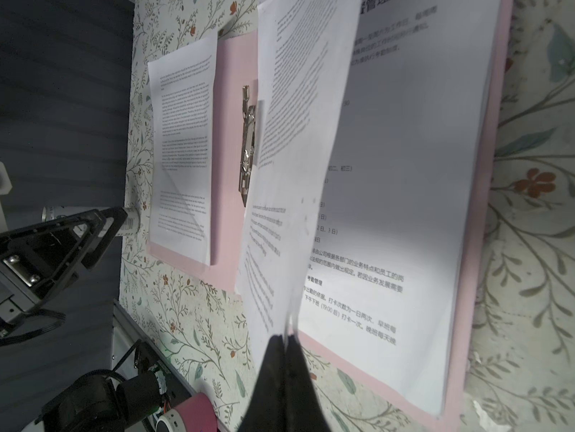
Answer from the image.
Q1. Where along the depth axis is point (565,358), counting from the camera?
A1. I'd estimate 13.1 cm.

Q2. Where along the depth axis is point (237,53), counting from the camera?
A2. I'd estimate 30.3 cm.

Q3. Where along the depth axis is point (189,304), counting from the camera?
A3. I'd estimate 38.1 cm.

